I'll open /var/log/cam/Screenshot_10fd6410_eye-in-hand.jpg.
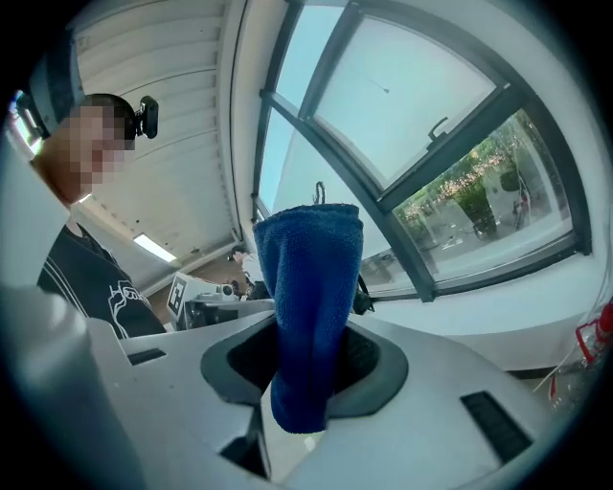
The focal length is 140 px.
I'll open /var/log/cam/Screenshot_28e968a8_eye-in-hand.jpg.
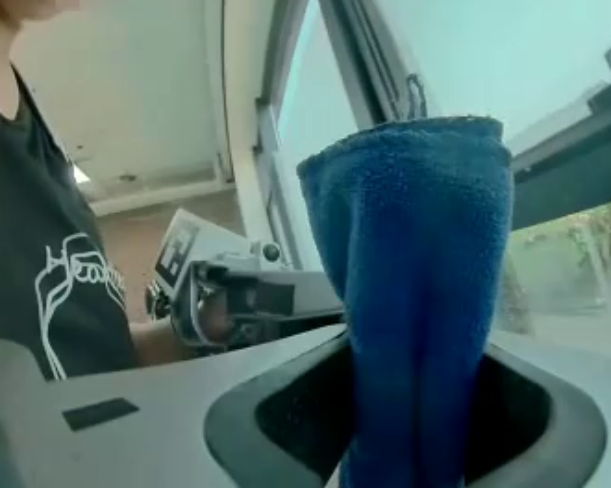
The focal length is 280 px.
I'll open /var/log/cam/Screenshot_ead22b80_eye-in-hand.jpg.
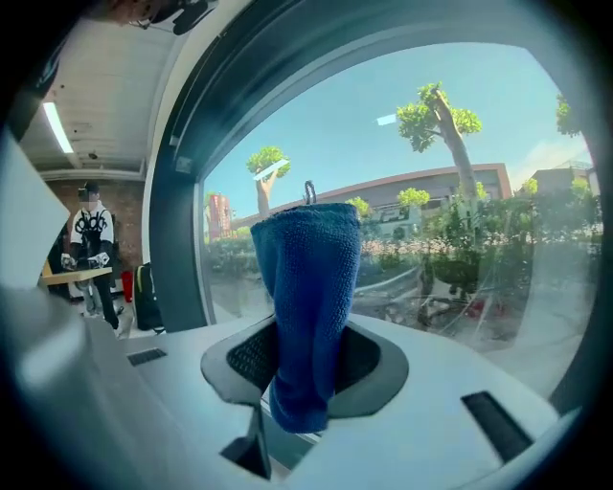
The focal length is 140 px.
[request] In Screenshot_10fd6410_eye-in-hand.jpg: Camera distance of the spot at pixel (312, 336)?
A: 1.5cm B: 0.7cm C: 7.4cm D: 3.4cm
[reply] C: 7.4cm
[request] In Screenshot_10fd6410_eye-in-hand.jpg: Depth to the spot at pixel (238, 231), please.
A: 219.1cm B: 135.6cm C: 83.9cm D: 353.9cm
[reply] D: 353.9cm
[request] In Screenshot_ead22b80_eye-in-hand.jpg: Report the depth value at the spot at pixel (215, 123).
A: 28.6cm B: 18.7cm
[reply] B: 18.7cm
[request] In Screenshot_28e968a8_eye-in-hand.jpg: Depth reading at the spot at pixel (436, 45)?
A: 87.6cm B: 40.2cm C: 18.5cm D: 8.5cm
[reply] B: 40.2cm
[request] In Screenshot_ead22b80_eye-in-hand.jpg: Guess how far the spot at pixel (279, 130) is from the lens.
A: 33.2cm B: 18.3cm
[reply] B: 18.3cm
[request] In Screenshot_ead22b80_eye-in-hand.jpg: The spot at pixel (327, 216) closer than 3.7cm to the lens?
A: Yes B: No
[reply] B: No
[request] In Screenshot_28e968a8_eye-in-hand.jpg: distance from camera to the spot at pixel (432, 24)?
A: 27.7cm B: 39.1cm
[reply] B: 39.1cm
